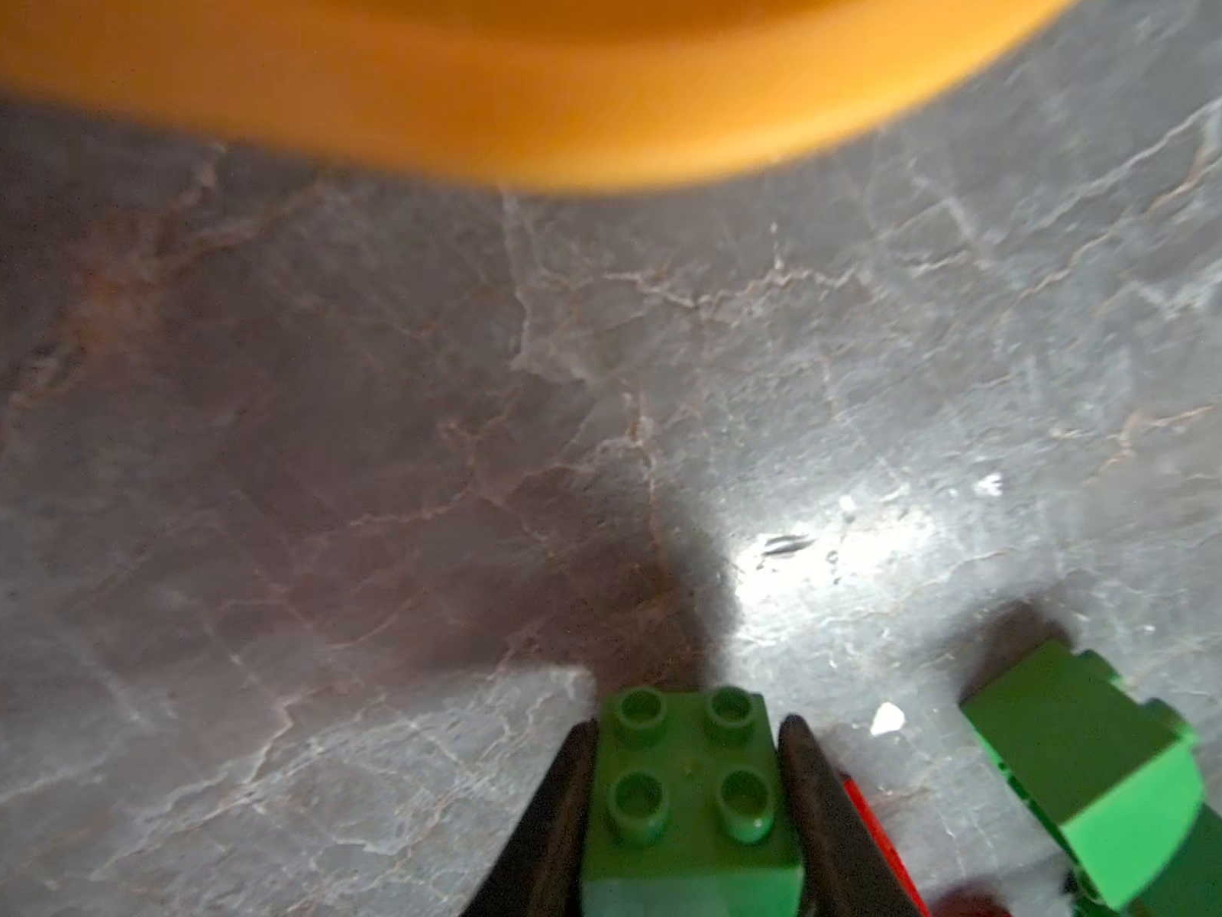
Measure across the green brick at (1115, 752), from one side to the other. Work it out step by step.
Physical size ≈ 3.5 cm
Opposite edges: (1032, 811), (1174, 711)
Size in the image = √((1174 - 1032)² + (811 - 711)²) = 174 px
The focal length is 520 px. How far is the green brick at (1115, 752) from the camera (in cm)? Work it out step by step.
Depth = focal length · physical size / size in the image = 520 · 3.5 / 174 = 10.5 cm
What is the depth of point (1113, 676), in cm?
11.8
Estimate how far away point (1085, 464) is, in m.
0.12
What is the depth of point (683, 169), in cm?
8.7
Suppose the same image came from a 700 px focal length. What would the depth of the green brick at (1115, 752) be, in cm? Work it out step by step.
Depth = focal length · physical size / size in the image = 700 · 3.5 / 174 = 14.1 cm
